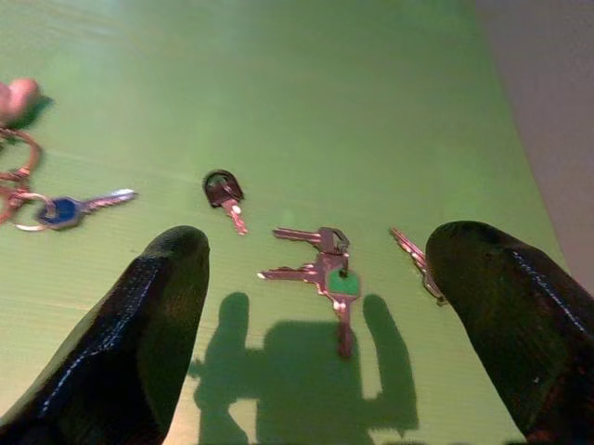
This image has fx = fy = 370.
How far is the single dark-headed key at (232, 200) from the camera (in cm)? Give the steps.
Physical size ≈ 1.7 cm
Edge pixels: (216, 208), (243, 196)
Size in pixels = sqrt((243 - 216)^2 + (208 - 196)^2) = 30 px
Depth = focal length * physical size / size in pixels = 370 * 1.7 / 30 = 21.0 cm
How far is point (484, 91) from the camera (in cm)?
36.0
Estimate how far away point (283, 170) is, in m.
0.247
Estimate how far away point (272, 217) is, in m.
0.226
